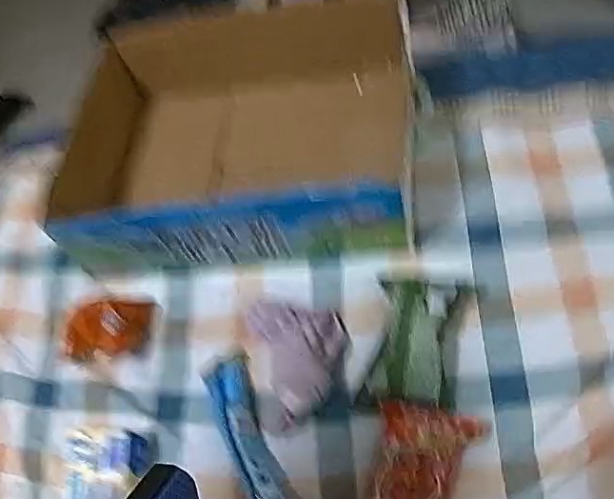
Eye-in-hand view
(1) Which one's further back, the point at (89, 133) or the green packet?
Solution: point at (89, 133)
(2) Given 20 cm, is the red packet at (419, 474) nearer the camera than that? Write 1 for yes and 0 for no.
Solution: 0
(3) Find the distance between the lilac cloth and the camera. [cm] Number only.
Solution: 49.1
